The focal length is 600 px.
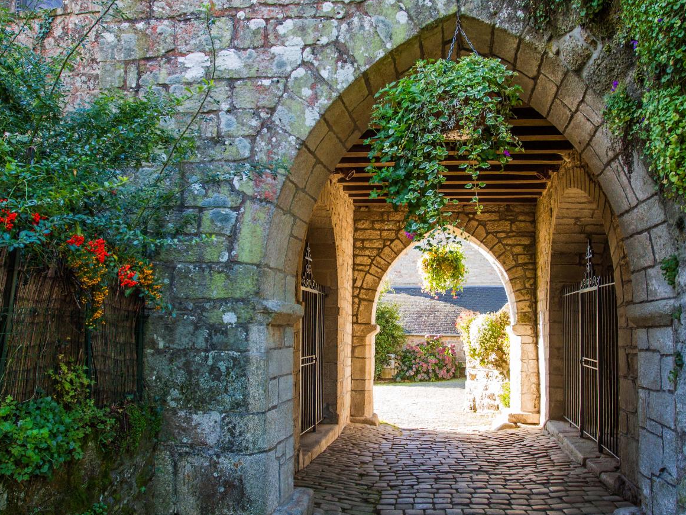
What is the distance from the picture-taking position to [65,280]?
270cm

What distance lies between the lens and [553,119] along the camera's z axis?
3.58m

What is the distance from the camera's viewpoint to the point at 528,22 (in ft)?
10.8

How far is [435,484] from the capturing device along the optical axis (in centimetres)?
503

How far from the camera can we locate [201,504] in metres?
3.21

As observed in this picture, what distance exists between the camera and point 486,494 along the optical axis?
15.5ft

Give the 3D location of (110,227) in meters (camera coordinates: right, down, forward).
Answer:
(-1.14, -0.15, 2.93)

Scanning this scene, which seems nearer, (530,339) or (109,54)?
(109,54)

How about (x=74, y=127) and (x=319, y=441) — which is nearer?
(x=74, y=127)

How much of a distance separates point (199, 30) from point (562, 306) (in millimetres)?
5474

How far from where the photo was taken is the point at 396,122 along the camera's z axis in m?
3.03

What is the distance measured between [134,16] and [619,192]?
295 centimetres

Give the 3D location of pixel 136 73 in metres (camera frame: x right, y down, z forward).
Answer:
(-1.23, -1.09, 3.56)

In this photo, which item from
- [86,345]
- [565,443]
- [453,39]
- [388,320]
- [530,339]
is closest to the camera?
[86,345]

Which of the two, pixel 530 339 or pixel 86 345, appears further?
pixel 530 339

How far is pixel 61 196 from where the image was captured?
7.94ft

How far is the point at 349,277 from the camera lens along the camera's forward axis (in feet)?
26.9

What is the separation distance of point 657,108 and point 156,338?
2.77 m

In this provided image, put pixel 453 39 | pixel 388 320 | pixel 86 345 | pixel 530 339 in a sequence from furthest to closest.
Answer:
pixel 388 320 > pixel 530 339 > pixel 453 39 > pixel 86 345

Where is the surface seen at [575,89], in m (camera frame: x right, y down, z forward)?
(1.27, -0.92, 3.29)

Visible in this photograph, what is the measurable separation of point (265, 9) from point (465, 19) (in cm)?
114

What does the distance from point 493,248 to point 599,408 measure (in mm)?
3119

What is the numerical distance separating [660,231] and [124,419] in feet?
9.26
